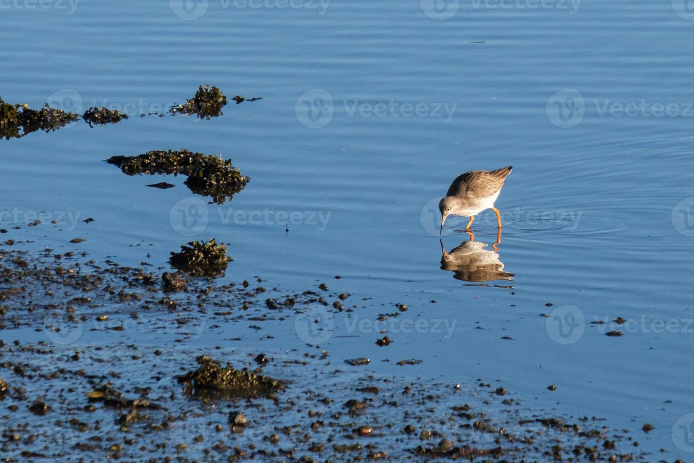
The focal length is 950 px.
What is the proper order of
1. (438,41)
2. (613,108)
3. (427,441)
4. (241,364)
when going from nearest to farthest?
(427,441)
(241,364)
(613,108)
(438,41)

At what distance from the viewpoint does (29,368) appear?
9.50 m

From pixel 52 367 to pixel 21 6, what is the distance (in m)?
23.8

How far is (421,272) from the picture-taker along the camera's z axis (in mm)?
13031

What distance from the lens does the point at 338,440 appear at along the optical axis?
26.9ft

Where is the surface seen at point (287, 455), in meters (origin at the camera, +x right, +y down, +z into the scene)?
(-0.50, 1.87, 7.95)

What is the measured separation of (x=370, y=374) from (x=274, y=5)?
22155 millimetres

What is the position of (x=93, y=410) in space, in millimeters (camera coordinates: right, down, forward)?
(-2309, 1630, 8672)

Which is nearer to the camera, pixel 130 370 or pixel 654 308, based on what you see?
pixel 130 370

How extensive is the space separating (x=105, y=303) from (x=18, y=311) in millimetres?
987

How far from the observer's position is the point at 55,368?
9531mm

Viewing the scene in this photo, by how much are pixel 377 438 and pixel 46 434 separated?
2.85m

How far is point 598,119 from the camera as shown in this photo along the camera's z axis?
19359 millimetres

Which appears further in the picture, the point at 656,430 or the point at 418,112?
the point at 418,112

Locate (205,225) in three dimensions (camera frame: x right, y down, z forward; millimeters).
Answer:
(-2224, -100, 14938)

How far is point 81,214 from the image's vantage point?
591 inches

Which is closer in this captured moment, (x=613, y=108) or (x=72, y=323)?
(x=72, y=323)

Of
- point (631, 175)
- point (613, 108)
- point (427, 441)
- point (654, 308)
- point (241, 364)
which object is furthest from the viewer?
point (613, 108)

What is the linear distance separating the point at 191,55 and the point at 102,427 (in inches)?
680

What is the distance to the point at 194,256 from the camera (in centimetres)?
1279

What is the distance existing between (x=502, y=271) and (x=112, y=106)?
10.9 meters

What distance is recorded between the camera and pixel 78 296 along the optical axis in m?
11.4

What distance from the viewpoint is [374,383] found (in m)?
9.41
